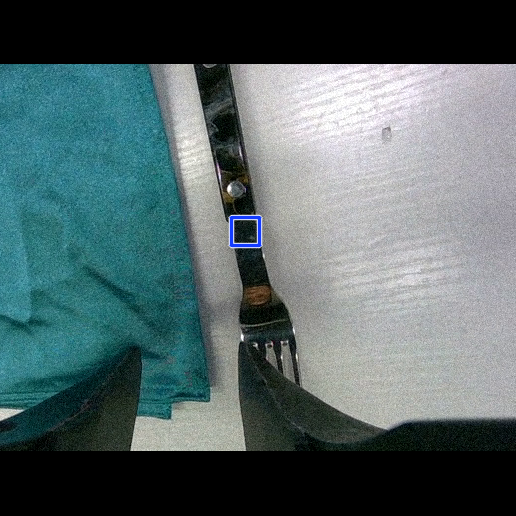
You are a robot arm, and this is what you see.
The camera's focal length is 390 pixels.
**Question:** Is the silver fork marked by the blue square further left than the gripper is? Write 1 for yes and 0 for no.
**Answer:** 0

